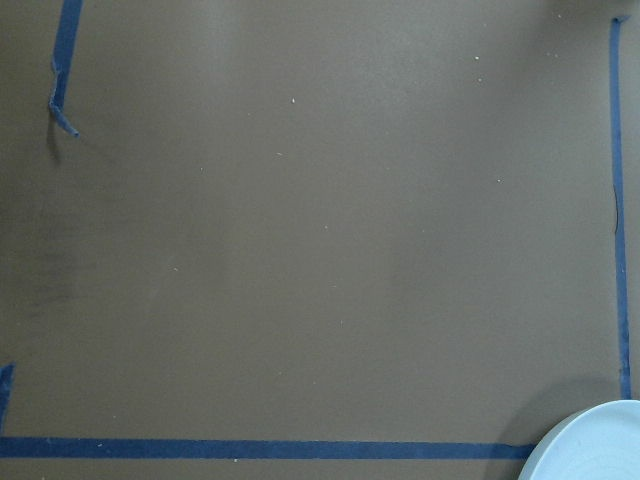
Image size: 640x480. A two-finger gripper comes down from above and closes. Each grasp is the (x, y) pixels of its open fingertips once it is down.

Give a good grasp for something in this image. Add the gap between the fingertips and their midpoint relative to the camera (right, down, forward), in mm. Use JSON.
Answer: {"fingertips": [[44, 141], [88, 114]], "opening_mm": 28, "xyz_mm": [-139, -63, 255]}

